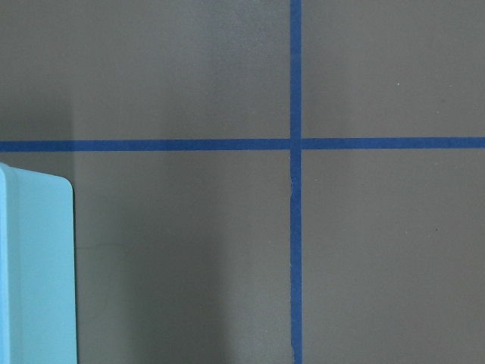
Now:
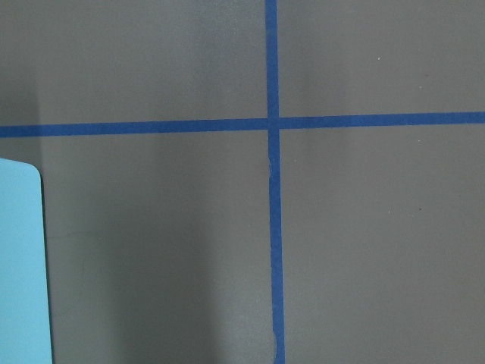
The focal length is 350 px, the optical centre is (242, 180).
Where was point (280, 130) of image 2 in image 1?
[302, 150]
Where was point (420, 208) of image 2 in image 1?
[436, 229]
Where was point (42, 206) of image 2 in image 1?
[73, 218]
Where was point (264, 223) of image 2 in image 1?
[284, 239]
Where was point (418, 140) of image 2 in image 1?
[436, 163]
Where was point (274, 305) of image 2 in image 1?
[293, 320]
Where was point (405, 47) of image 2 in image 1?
[424, 73]
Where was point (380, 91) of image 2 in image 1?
[399, 115]
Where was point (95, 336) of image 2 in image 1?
[118, 344]
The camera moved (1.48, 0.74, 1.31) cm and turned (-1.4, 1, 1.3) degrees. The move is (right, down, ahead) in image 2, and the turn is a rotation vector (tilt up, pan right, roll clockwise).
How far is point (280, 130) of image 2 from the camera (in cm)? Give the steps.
Same point in image 1: (302, 150)
Lens distortion: small
With the camera's turn undone = (302, 150) rotated by (1.4, -1, -1.3) degrees = (295, 140)
Parallax in x = 295 − 280 = 15 px
Pixels from centre = 295 − 242 = 53 px
Depth = (focal length × move right − pixels from centre × move ahead) ÷ parallax = (350 × 1.48 − 53 × 1.31) ÷ 15 = (518 − 69.43) ÷ 15 = 448.57 ÷ 15 = 29.9 cm
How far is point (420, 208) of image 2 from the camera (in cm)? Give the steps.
Same point in image 1: (436, 229)
Lens distortion: small
With the camera's turn undone = (436, 229) rotated by (1.4, -1, -1.3) degrees = (428, 216)
Parallax in x = 428 − 420 = 8 px, too small to triangulate
Depth by eye ≈ 30.7 cm
